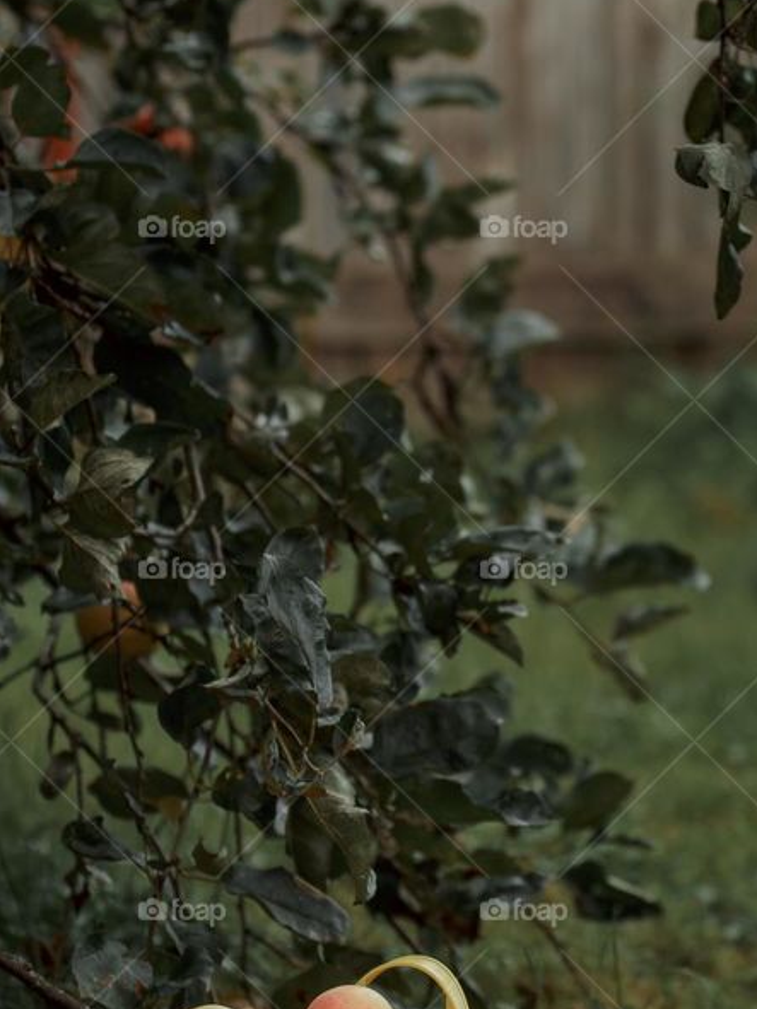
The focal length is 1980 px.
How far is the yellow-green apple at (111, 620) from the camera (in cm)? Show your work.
Endpoints: (119, 584), (147, 654)
Actual size ≈ 7.2 cm
Apparent size = √((147 - 119)² + (654 - 584)²) = 75 px
Depth = focal length × actual size / apparent size = 1980 × 7.2 / 75 = 190.1 cm
